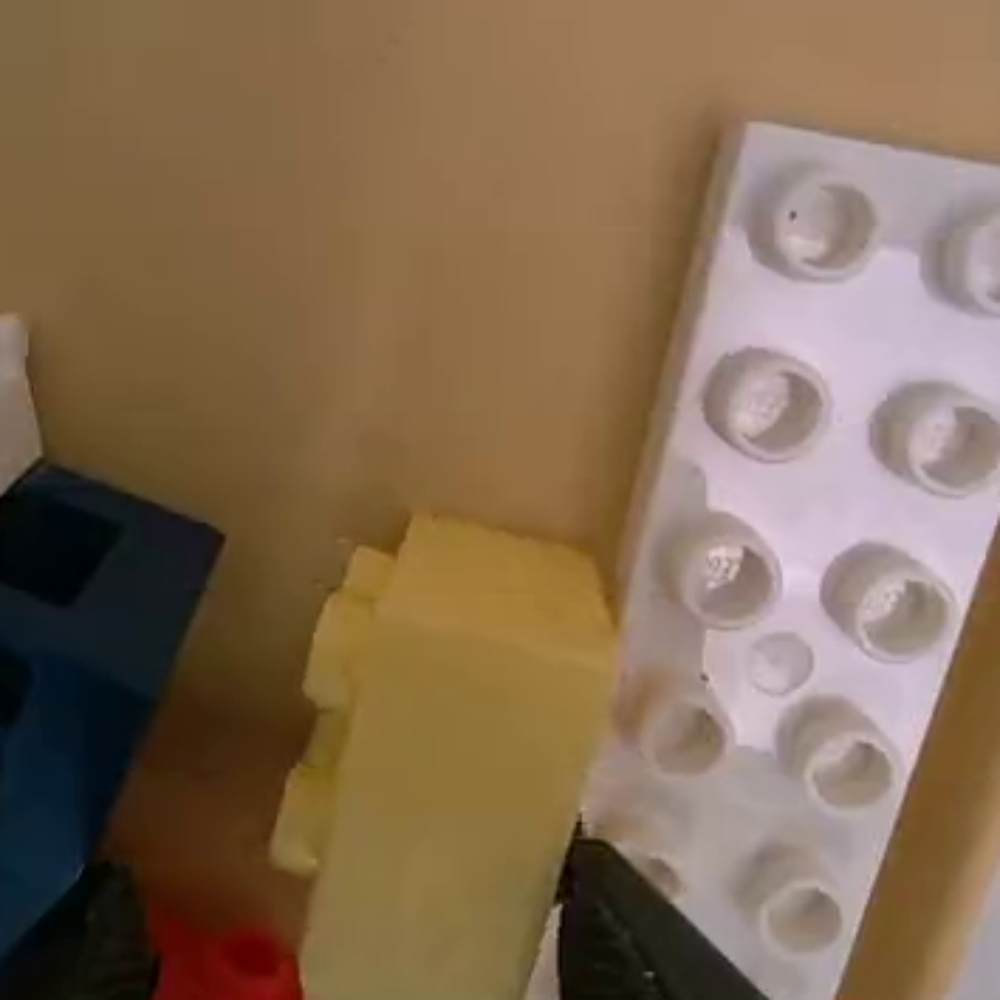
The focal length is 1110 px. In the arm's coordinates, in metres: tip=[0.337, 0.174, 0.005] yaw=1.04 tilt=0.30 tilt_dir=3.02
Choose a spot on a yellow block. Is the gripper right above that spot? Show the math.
Yellow block: pixel (470, 769)
Where the gripper would land: (352, 907)
Offset right in the picture ≈ 0.009 m
Offset up in the picture ≈ 0.014 m
Picture right, in the arm's axes = (cos(yaw), sin(yaw)) = (cos(1.04), sin(1.04)) = (0.506, 0.862)
Picture up, in the arm's axes = (-sin(yaw), cos(yaw)) = (-0.862, 0.506)
Move = offset right · picture right + offset up · picture up = 0.009 · (0.506, 0.862) + 0.014 · (-0.862, 0.506) = (-0.008, 0.015) m
Target = tip + move = (0.337, 0.174) + (-0.008, 0.015) = (0.329, 0.189) m
Distance to move = √((-0.008)² + 0.015²) = 0.017 m
Lined up (within 0.02 m)? 0.017 < 0.02, so yes
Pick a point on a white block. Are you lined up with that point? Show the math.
White block: pixel (840, 484)
Where the gripper would land: (352, 907)
Offset right in the picture ≈ 0.043 m
Offset up in the picture ≈ 0.035 m
Picture right, in the arm's axes = (cos(yaw), sin(yaw)) = (cos(1.04), sin(1.04)) = (0.506, 0.862)
Picture up, in the arm's axes = (-sin(yaw), cos(yaw)) = (-0.862, 0.506)
Move = offset right · picture right + offset up · picture up = 0.043 · (0.506, 0.862) + 0.035 · (-0.862, 0.506) = (-0.008, 0.055) m
Target = tip + move = (0.337, 0.174) + (-0.008, 0.055) = (0.329, 0.229) m
Distance to move = √((-0.008)² + 0.055²) = 0.056 m
Lined up (within 0.02 m)? 0.056 ≥ 0.02, so no
